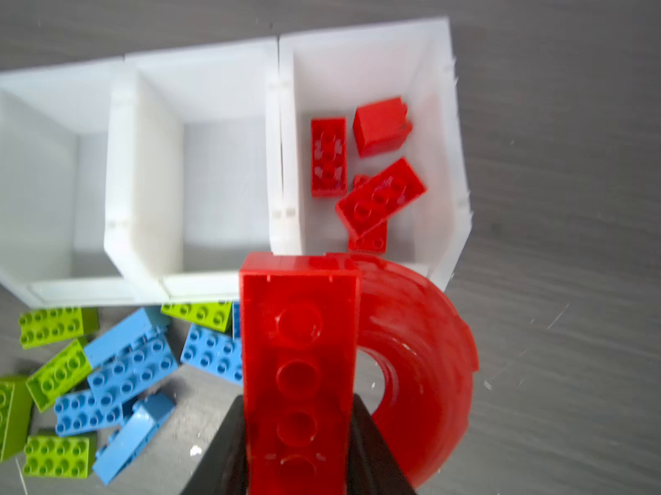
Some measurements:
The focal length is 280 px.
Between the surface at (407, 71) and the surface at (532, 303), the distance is twenty-one centimetres.
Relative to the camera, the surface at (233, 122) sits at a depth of twenty-seven centimetres.
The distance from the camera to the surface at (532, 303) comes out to twenty-six centimetres.
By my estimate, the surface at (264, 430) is seven centimetres from the camera.
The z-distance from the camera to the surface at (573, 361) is twenty-six centimetres.
